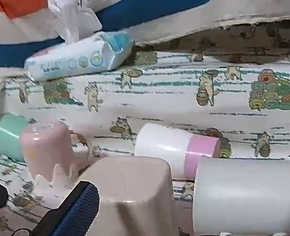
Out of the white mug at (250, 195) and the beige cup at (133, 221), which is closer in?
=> The beige cup is closer.
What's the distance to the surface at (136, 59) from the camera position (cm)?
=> 49.4 cm, roughly.
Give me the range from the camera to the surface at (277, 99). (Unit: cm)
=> The depth is 32.4 cm.
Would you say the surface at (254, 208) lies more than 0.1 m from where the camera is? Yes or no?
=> Yes.
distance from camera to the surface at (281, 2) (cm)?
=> Maybe 29.1 cm.
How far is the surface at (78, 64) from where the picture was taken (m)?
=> The camera is 0.422 m from the surface at (78, 64).
